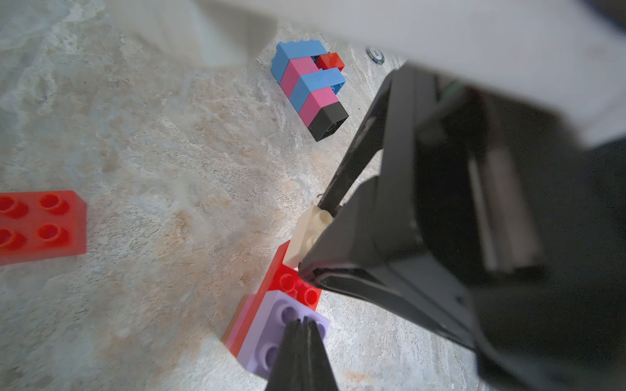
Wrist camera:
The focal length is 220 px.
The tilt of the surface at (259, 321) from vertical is 1°.
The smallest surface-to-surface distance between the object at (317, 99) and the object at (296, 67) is 2 centimetres.
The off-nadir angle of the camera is 37°.
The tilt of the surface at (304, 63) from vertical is 87°.
